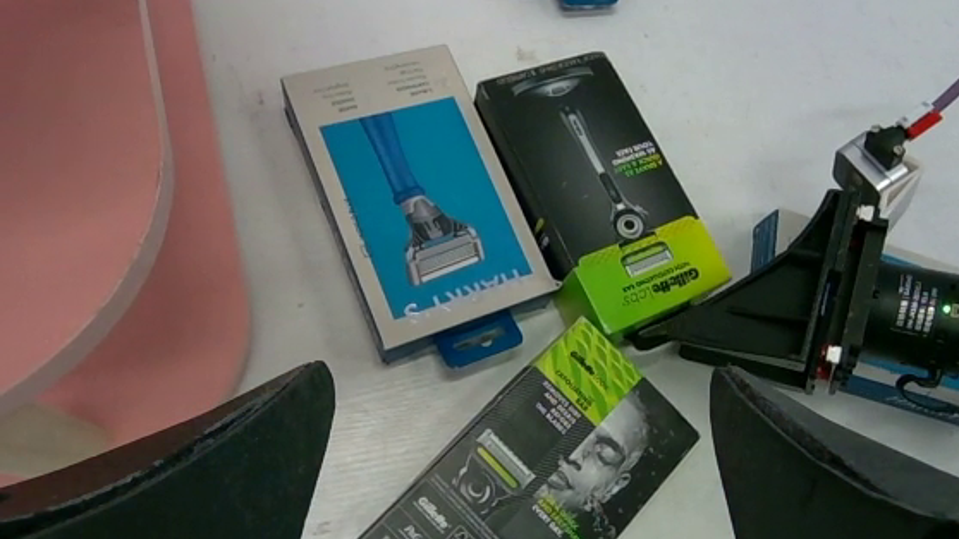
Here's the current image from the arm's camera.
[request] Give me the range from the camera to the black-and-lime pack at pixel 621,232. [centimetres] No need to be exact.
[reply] 42 cm
